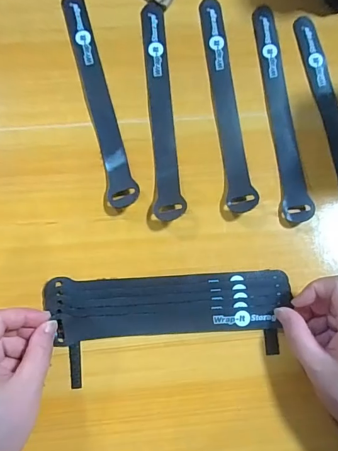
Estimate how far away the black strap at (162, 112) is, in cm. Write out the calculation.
Edge pixels: (155, 3), (166, 223)
Real span ≈ 19.7 cm
Apparent span = √((166 - 155)² + (223 - 3)²) = 220 px
Focal length ≈ 390 px
Depth = focal length · real span / apparent span = 390 · 19.7 / 220 = 34.9 cm
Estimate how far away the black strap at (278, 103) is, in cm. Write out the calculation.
Edge pixels: (254, 9), (299, 224)
Real span ≈ 20.1 cm
Apparent span = √((299 - 254)² + (224 - 9)²) = 220 px
Depth = focal length · real span / apparent span = 390 · 20.1 / 220 = 35.6 cm
